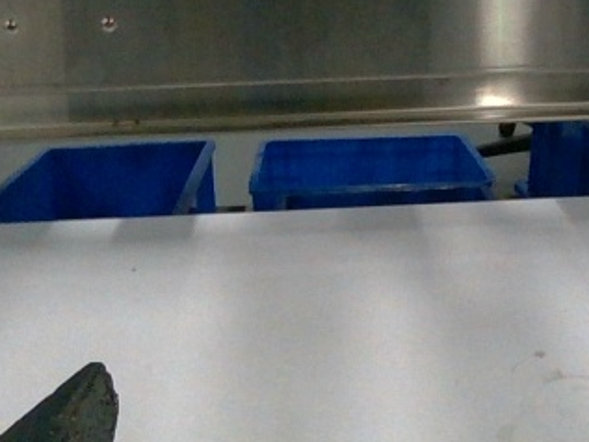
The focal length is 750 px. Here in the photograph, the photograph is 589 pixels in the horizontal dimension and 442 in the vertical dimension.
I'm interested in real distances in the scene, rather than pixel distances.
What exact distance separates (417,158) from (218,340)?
1.116 metres

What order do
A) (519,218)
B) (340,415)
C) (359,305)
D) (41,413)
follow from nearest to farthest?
(41,413)
(340,415)
(359,305)
(519,218)

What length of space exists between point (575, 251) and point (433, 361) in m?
0.155

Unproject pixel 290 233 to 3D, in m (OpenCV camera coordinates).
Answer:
(-0.001, 0.009, 0.542)

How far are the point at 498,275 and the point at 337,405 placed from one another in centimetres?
15.6

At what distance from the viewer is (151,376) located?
1.372 ft

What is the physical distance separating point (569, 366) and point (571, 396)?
24 millimetres

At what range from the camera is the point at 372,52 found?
470mm

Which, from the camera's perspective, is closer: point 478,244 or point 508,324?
point 508,324

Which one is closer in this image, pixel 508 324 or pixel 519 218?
pixel 508 324

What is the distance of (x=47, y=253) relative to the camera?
0.538 m

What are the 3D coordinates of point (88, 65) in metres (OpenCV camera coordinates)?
(-0.125, -0.095, 0.476)

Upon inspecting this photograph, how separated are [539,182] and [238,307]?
2.290 feet

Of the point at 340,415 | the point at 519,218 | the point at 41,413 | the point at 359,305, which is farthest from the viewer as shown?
the point at 519,218

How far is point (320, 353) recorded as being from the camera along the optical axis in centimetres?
42.3

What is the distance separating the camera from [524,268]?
48.4 cm

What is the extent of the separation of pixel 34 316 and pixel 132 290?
0.195 ft

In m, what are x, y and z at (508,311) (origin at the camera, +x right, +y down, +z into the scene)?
(0.130, 0.055, 0.446)

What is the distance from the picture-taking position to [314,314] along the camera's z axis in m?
0.456

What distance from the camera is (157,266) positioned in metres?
0.513

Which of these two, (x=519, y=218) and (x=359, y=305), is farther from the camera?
(x=519, y=218)

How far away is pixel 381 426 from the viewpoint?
372 millimetres

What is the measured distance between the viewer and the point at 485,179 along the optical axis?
1.284 meters
